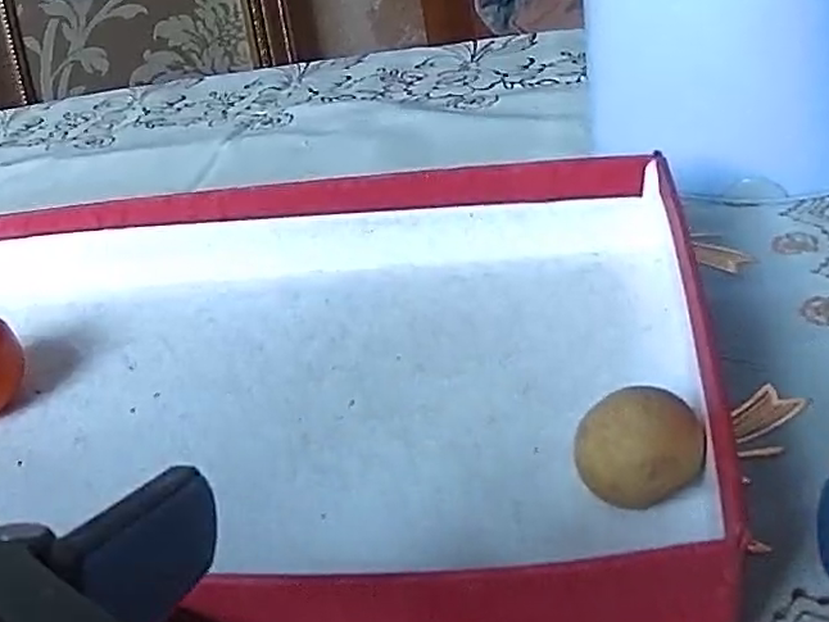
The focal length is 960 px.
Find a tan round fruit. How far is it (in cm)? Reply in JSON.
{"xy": [638, 444], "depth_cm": 21.0}
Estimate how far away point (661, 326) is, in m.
0.29
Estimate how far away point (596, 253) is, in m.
0.33
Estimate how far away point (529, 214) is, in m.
0.33
